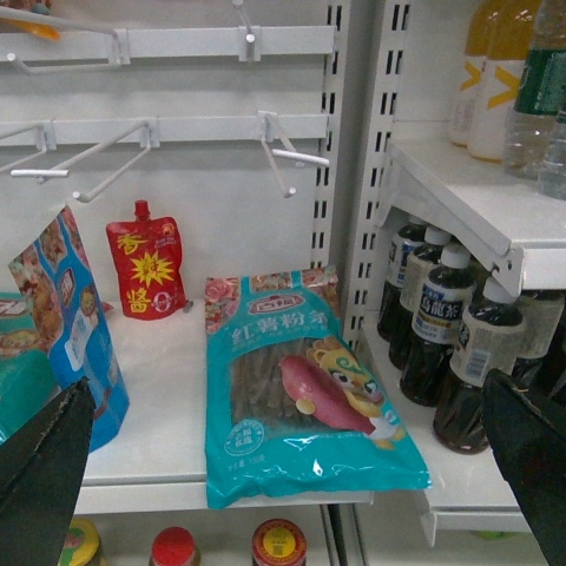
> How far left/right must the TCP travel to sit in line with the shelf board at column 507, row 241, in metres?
right 0.188m
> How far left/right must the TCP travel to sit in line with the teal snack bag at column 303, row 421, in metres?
right 0.054m
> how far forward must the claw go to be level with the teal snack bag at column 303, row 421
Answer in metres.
approx. 0.261m
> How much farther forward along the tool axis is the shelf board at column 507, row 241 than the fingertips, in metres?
approx. 0.240m
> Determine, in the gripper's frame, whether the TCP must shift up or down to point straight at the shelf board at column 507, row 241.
down
